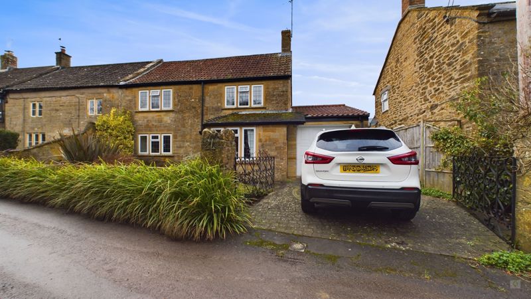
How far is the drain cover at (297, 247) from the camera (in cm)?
328.5
